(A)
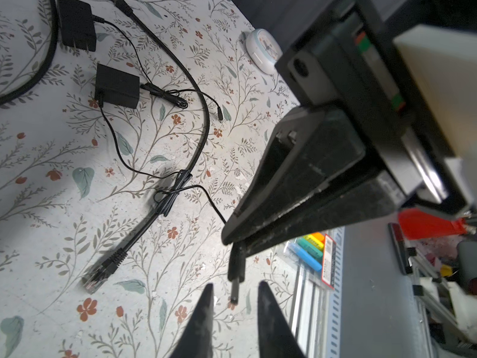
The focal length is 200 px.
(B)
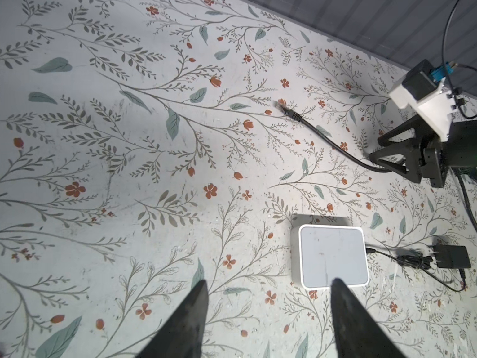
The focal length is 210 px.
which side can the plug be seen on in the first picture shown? left
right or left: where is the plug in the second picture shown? right
